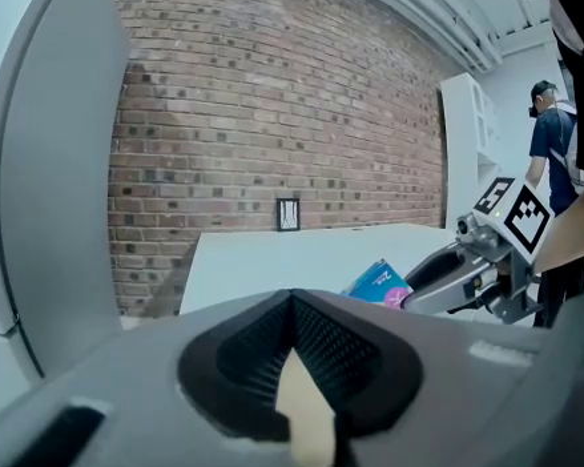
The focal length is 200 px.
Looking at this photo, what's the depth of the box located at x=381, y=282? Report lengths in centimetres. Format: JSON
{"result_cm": 21.7}
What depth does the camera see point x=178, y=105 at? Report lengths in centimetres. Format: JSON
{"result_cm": 64.4}
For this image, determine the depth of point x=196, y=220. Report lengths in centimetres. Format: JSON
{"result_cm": 78.1}
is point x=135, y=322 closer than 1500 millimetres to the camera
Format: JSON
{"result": true}
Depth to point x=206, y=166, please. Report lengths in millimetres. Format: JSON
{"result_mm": 751}
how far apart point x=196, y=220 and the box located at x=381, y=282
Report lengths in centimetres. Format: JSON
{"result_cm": 75.6}
